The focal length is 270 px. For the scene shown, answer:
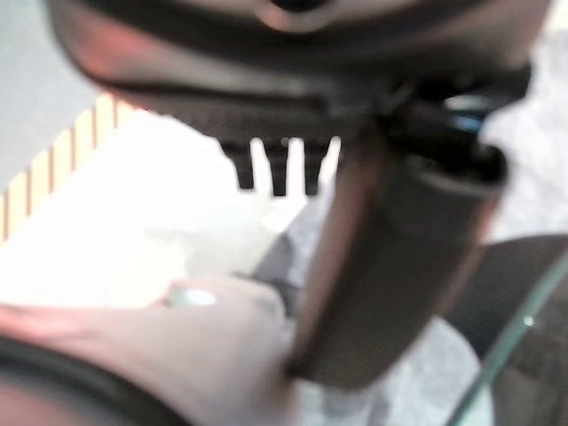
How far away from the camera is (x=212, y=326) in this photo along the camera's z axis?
0.297ft

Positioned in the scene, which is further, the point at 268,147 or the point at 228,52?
the point at 268,147

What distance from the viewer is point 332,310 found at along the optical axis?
0.08 m

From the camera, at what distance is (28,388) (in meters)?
0.04

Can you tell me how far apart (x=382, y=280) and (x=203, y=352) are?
0.172ft

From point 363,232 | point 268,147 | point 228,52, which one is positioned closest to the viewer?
point 228,52

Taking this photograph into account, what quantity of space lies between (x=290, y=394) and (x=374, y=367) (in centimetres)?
3.4

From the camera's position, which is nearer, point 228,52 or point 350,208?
point 228,52

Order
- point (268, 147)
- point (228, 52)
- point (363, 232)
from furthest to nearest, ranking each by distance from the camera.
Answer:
point (268, 147) → point (363, 232) → point (228, 52)

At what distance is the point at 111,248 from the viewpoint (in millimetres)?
491

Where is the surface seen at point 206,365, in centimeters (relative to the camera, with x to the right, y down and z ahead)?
(-2.3, 3.7, 7.0)

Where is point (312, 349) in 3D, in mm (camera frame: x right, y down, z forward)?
(6, 42, 89)

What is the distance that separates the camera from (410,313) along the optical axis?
0.237 feet

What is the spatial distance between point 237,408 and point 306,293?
4.0cm

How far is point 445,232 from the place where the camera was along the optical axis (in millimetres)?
57

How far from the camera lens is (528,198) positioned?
572mm

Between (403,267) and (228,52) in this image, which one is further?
(403,267)

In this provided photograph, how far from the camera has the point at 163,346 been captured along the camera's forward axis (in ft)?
0.21

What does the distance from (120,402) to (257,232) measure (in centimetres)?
45.6

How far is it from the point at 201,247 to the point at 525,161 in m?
0.71

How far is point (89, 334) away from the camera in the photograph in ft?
0.18

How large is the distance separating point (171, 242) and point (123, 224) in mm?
97

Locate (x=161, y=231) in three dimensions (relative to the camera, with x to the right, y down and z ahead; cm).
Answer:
(-24.7, 1.6, 49.6)
